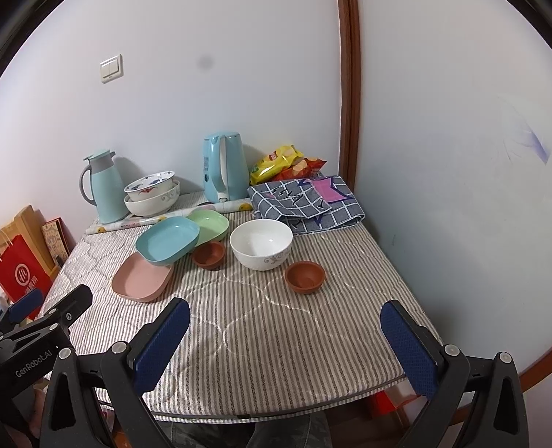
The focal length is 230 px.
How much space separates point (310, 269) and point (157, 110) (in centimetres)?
68.4

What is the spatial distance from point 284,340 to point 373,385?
0.497 ft

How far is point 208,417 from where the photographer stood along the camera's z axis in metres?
0.211

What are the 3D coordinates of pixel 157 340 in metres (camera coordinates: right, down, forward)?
(-0.049, 0.047, 0.074)

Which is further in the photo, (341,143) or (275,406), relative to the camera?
(341,143)

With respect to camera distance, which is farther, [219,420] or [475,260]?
[475,260]

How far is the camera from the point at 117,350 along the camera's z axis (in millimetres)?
60

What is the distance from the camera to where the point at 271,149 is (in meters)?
0.749

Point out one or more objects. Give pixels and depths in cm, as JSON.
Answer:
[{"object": "green plate", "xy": [210, 225], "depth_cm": 57.0}, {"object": "pink plate", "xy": [142, 278], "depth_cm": 41.8}, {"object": "blue plate", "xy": [168, 238], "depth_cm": 47.3}, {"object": "white bowl", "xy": [261, 243], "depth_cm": 47.1}]

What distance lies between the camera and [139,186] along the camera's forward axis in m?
0.663

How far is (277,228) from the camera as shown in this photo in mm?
469

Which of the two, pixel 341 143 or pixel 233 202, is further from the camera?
pixel 341 143

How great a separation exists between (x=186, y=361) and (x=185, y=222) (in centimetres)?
30.9

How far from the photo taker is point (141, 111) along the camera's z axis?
590 mm

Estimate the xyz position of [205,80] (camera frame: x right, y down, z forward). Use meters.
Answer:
(-0.228, -0.461, 0.589)

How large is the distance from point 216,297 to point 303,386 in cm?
21.6

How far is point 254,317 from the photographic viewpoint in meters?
0.345

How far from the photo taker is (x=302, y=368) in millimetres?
268
